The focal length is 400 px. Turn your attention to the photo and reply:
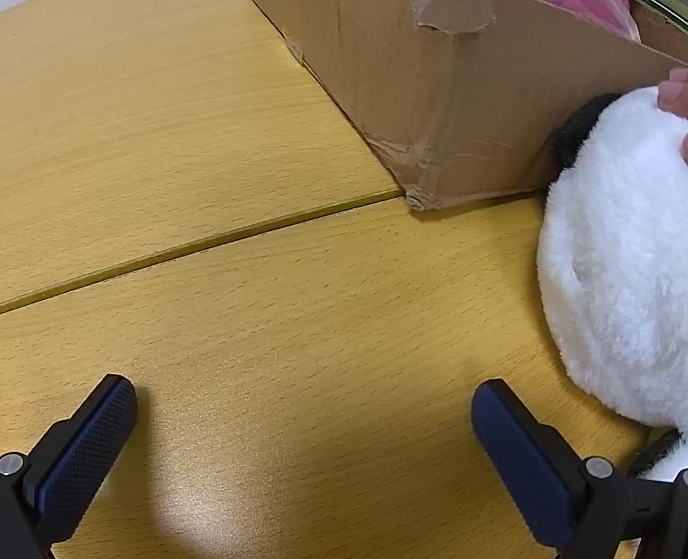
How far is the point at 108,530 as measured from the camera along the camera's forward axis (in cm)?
8.9

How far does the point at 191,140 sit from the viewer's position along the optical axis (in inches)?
7.13

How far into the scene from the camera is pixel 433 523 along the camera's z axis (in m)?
0.102

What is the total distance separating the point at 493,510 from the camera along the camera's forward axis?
0.105 m

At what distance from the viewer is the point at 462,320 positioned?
5.60 inches

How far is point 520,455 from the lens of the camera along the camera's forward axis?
0.267 ft

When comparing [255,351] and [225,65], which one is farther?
[225,65]

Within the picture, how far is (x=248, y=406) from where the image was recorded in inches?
4.64

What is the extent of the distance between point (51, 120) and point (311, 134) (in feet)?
0.568

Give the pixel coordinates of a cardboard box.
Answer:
[397, 73]

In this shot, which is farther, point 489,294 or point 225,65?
point 225,65

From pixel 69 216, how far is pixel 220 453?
12.6 centimetres

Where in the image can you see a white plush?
(663, 281)

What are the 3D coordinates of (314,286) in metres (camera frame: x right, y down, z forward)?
(-0.011, 0.002, 0.144)

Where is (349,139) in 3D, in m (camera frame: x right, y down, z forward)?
(0.004, -0.069, 0.190)

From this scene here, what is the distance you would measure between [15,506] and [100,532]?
0.057 meters

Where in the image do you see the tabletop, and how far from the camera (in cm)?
(105, 268), 13.8 cm

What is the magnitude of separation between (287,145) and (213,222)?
57mm

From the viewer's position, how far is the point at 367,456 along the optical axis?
113 millimetres

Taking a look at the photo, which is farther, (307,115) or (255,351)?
(307,115)
